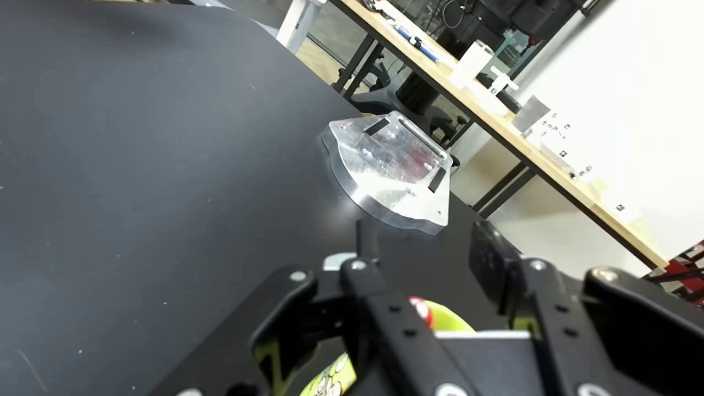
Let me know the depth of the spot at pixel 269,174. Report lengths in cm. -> Approximately 39.0 cm
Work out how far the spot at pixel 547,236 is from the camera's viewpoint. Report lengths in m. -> Approximately 2.060 m
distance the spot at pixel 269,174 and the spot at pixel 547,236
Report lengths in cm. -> Approximately 199.4 cm
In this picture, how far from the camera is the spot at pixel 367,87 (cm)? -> Approximately 296.1 cm
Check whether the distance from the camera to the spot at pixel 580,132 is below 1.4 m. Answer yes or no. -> No
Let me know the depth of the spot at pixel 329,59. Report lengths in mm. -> Approximately 3187 mm
